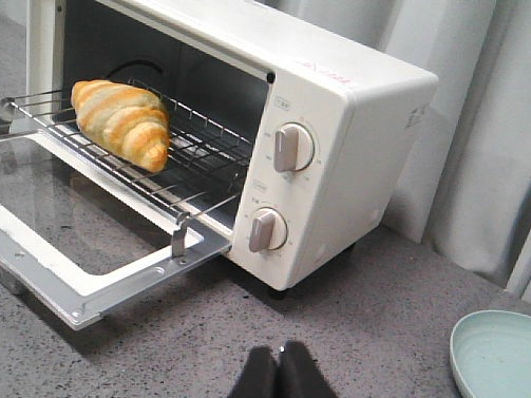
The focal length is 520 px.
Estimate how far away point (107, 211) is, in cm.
53.3
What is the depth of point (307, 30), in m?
0.529
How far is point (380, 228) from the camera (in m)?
0.667
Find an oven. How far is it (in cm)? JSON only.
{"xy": [294, 118], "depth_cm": 38.8}
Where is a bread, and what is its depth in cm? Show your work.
Location: (122, 116)
Endpoints: (107, 149), (137, 88)
Apparent size = sqrt((137 - 107)**2 + (149 - 88)**2) = 68 px
Physical size ~ 6.4 cm
Distance = focal length * physical size / apparent size = 520 * 6.4 / 68 = 48.9 cm
